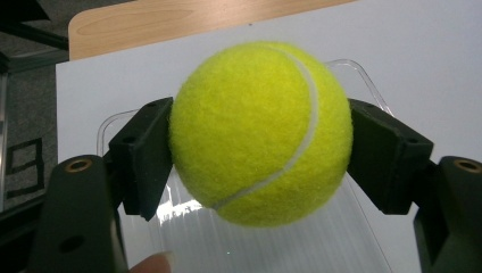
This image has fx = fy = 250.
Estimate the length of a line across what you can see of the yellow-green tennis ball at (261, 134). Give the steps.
Actual size ≈ 6.8 cm
Endpoints: (169, 134), (351, 134)
Apparent size = 351 − 169 = 182 px
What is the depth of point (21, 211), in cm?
6.7
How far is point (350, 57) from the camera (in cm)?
24.9
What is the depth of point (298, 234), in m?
0.178
